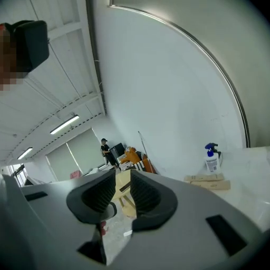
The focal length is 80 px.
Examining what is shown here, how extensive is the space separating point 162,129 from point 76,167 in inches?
185.31

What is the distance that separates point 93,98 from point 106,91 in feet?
2.160

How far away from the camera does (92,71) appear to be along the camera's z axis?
1.248 m

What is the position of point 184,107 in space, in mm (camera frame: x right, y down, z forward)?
(325, -176, 474)

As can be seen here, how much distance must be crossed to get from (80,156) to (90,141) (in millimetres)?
1041

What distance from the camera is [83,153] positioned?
12.034 feet

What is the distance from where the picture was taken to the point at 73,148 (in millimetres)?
3602

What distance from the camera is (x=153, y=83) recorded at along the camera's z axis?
0.567 m

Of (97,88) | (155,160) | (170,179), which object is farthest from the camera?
(97,88)

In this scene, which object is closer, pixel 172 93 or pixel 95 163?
pixel 172 93

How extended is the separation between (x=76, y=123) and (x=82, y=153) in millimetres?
1662

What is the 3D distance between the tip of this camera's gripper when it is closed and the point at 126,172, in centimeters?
110.8

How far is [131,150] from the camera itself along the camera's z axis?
2.172m

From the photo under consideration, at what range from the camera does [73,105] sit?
6.280ft

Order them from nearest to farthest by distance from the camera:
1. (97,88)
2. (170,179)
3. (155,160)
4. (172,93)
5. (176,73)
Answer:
(170,179)
(176,73)
(172,93)
(155,160)
(97,88)

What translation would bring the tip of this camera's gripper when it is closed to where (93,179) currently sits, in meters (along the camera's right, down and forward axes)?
(-0.021, 0.000, -0.033)

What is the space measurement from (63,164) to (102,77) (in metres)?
4.771

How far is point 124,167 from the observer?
2476 millimetres

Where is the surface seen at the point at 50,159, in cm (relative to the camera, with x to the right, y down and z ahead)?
(-485.7, 152.3, 307.6)

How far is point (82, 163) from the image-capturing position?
3.576m

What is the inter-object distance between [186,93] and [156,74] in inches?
10.12

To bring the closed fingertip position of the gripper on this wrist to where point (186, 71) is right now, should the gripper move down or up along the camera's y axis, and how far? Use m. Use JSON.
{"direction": "up", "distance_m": 0.378}

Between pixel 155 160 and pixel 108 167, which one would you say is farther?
pixel 108 167

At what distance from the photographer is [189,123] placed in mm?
505

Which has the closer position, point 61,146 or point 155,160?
point 155,160

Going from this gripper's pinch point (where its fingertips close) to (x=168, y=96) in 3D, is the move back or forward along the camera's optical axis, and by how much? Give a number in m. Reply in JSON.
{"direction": "forward", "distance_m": 0.427}

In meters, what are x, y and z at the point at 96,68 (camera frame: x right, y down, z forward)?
(-0.797, -1.463, 1.289)
